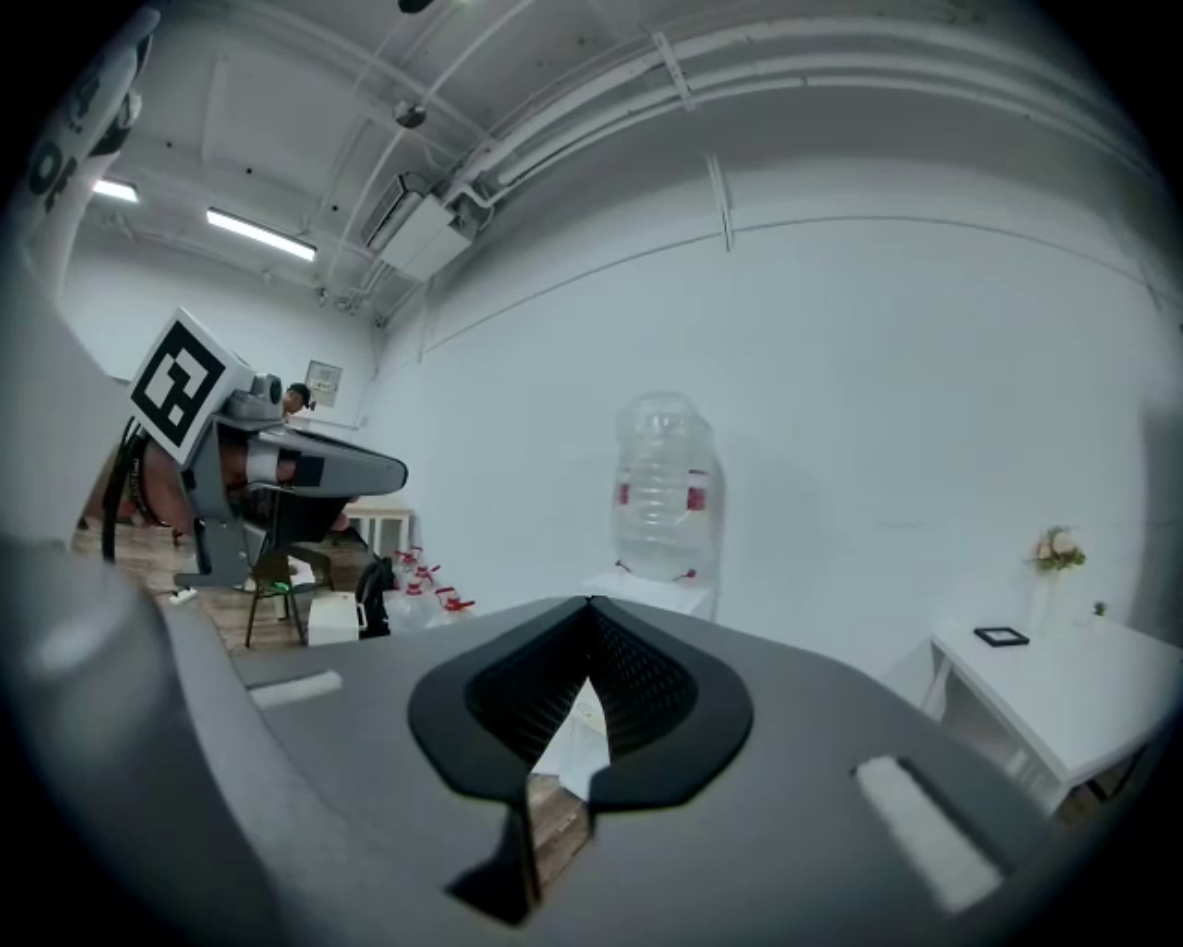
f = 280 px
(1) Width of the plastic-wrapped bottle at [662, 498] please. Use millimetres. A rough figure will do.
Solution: 244mm wide.
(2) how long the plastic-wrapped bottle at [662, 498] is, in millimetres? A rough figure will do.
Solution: It measures roughly 481mm.
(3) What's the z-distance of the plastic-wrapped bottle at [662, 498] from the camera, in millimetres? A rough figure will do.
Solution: The depth is 658mm.
